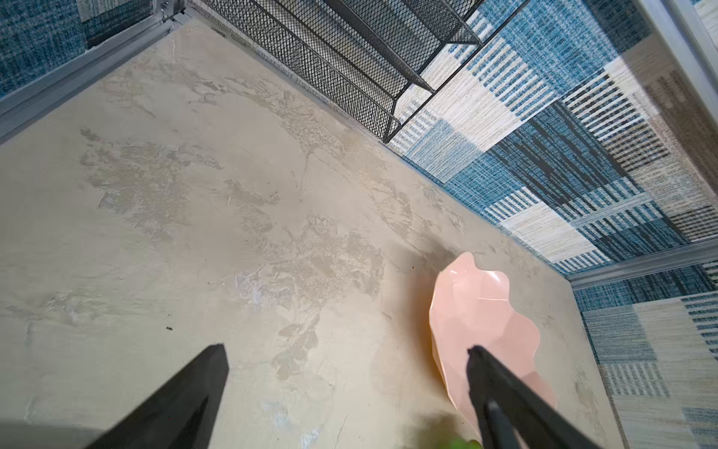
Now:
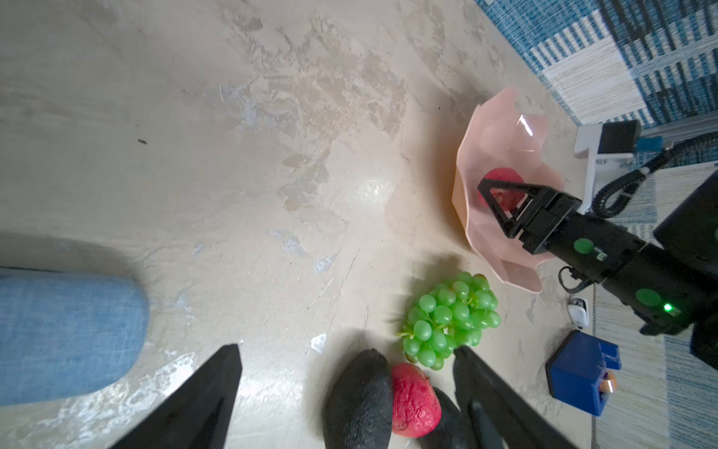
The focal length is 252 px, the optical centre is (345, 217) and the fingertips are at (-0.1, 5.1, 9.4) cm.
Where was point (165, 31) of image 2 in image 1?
[204, 242]
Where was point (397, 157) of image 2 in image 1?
[379, 315]
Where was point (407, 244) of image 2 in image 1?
[394, 407]
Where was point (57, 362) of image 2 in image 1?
out of view
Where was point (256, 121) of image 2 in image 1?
[260, 299]
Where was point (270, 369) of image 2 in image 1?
out of view
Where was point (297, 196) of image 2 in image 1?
[289, 364]
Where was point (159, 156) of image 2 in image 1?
[179, 340]
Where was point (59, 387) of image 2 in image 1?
out of view
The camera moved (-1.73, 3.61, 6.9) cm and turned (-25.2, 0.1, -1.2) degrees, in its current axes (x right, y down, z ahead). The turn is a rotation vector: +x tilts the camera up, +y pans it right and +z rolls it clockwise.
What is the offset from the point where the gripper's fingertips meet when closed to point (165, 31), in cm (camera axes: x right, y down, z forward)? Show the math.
Match in image 1: (204, 242)
Lens distortion: small, but non-square pixels can throw off triangulation
Estimated depth ~ 19.4 cm
Right of the camera ~ -13.8 cm
Down from the camera ~ -13.4 cm
From the fingertips = (right, down, depth) - fingertips = (-13.8, -13.4, 19.4) - (-0.1, 5.1, 9.4) = (-13.7, -18.5, 10.0) cm
Between the fingers? no
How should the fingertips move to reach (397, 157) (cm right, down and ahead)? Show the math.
Match in image 1: (379, 315)
Lens distortion: small, but non-square pixels can throw off triangulation
Estimated depth ~ 30.8 cm
Right of the camera ~ 6.3 cm
Down from the camera ~ -6.9 cm
From the fingertips = (right, down, depth) - fingertips = (6.3, -6.9, 30.8) - (-0.1, 5.1, 9.4) = (6.4, -12.0, 21.4) cm
Between the fingers? no
